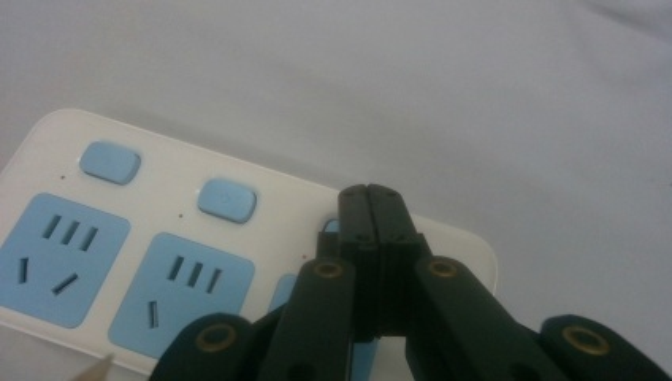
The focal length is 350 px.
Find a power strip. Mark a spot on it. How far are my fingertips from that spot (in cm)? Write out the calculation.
Where the fingertips would meet: pixel (362, 210), depth ≈ 11.2 cm
Power strip: pixel (159, 232), depth ≈ 10.9 cm
Ahead = object depth - fingertip depth = 10.9 - 11.2 = -0.3 cm
Right of the fingertips ≈ -6.5 cm
Down from the fingertips ≈ 0.7 cm
Total distance = √(ahead² + right² + down²) = √((-0.3)² + (-6.5)² + 0.7²) = 6.5 cm
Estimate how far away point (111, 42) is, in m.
0.16
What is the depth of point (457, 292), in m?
0.06
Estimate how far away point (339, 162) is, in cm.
15.3
